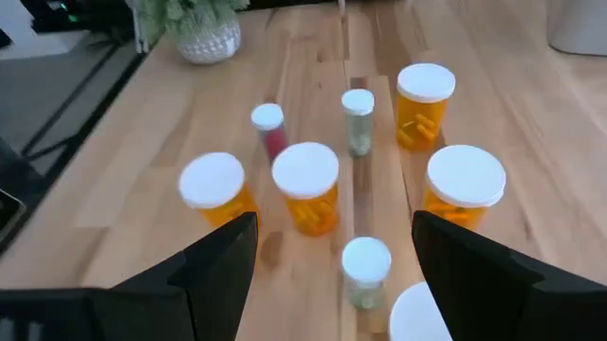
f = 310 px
Input: If the gripper sweeps from the far right of the camera view to the far left, does it pass the white cap at pixel <467, 173> after or before passing its current position?
Output: Before
Input: For the white cap at pixel <467, 173> to come late in a sideways sweep across the picture, which side should the sweep start on, right or left?
Output: Left
